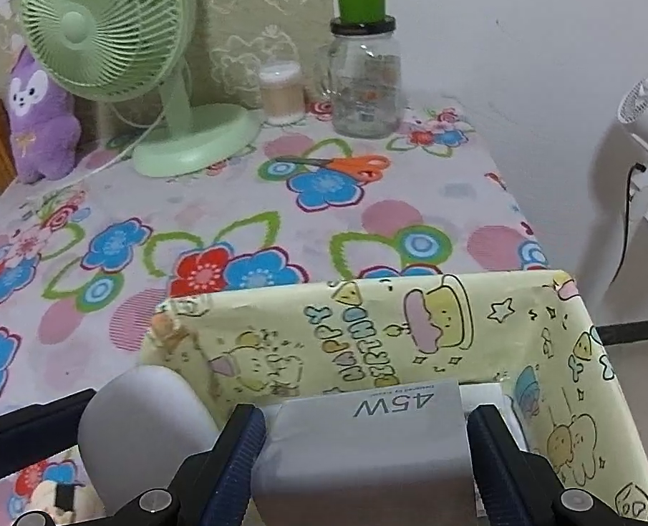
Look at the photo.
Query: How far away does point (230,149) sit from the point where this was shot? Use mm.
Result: 510
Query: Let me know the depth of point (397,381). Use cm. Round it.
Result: 22
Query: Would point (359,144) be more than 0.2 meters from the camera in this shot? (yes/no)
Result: Yes.
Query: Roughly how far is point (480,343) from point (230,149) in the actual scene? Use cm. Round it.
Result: 40
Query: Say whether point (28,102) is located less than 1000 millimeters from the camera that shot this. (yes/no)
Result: Yes.
